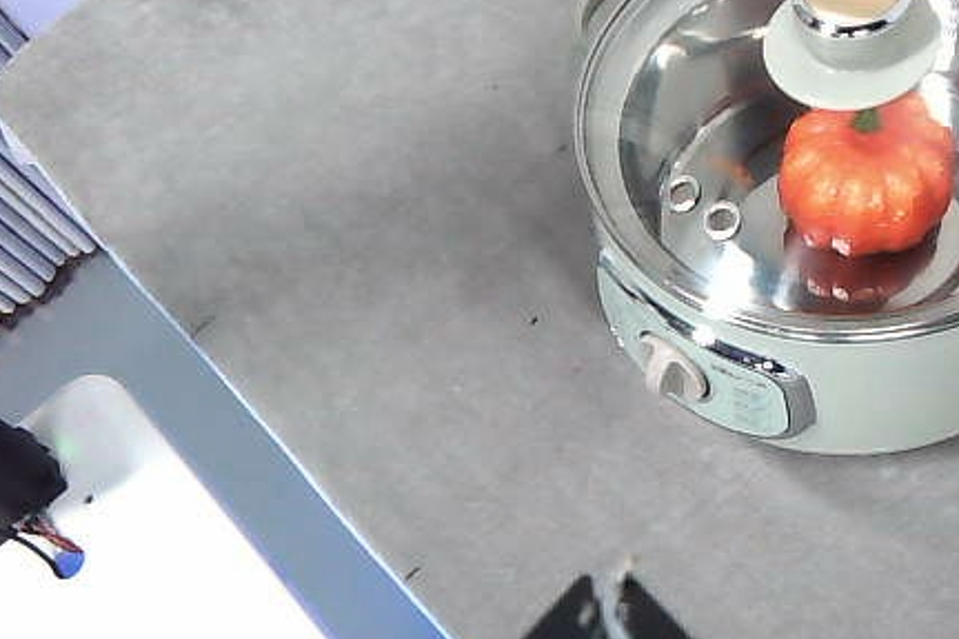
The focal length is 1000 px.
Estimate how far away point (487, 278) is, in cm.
59.5
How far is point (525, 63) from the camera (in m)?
0.663
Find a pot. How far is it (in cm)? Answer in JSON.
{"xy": [802, 349], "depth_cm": 39.7}
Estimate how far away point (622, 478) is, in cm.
52.5
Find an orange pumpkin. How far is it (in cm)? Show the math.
Position in the image: (866, 176)
Edge pixels: (779, 195), (954, 162)
Size in pixels = √((954 − 779)² + (195 − 162)²) = 178 px
Physical size ≈ 7.9 cm
Distance from the camera = focal length × physical size ÷ size in pixels = 1000 × 7.9 ÷ 178 = 44.4 cm
